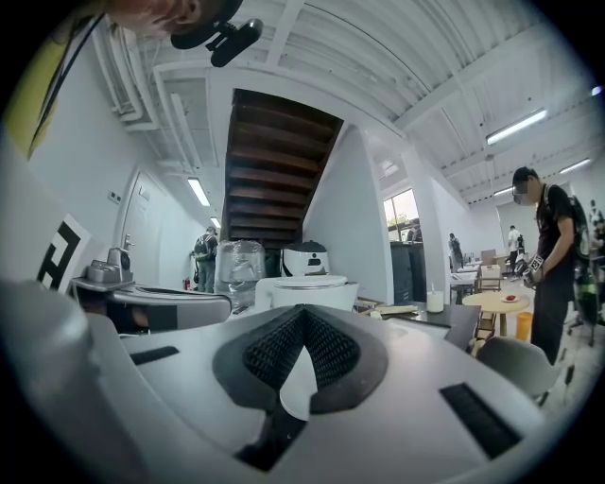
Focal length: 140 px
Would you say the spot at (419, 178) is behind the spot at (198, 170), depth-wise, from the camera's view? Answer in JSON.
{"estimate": false}

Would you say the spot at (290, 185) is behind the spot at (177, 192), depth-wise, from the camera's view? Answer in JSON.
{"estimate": false}

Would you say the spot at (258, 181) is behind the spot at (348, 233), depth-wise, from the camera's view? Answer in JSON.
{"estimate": true}

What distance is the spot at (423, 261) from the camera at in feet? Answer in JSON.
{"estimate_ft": 5.2}

